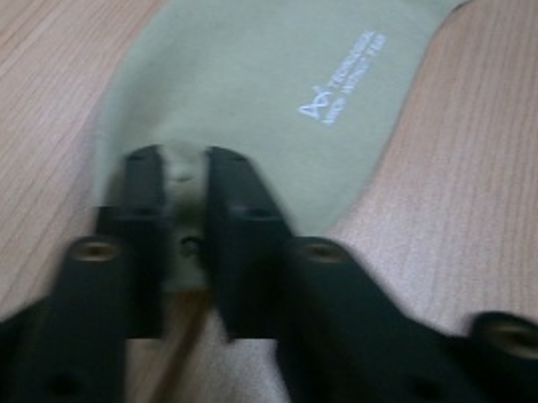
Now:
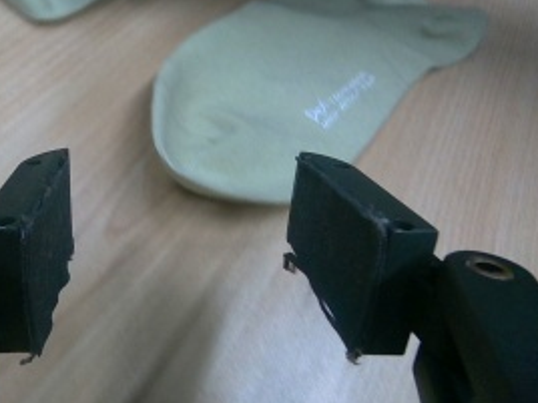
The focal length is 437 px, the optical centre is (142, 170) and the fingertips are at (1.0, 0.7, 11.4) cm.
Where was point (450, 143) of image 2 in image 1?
[478, 126]
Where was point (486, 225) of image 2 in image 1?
[536, 241]
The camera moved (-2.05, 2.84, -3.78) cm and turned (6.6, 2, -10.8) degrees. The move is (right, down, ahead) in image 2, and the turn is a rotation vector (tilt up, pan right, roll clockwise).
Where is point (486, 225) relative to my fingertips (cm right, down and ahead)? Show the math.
Same point in image 1: (536, 241)
Lens distortion: small
With the camera's turn undone = (536, 241) rotated by (-6.6, -2, 10.8) degrees = (498, 363)
Disparity in y = 363 - 225 = 138 px
Pixels from centre = 363 - 170 = 193 px
Depth = (focal length * move down - pixels from centre * move ahead) / disparity = (437 * 2.84 - 193 * (-3.78)) / 138 = (1241.08 - (-729.54)) / 138 = 1970.62 / 138 = 14.3 cm
Right of the camera = (x - centre x) * depth / focal length = (486 - 142) * 14.3 / 437 = 11.3 cm
Down from the camera = (y - centre y) * depth / focal length = (225 - 170) * 14.3 / 437 = 1.8 cm
Offset = (right, down, depth) - fingertips = (11.3, 1.8, 14.3) - (1.0, 0.7, 11.4) = (10.3, 1.1, 2.9) cm
Between the fingers? no
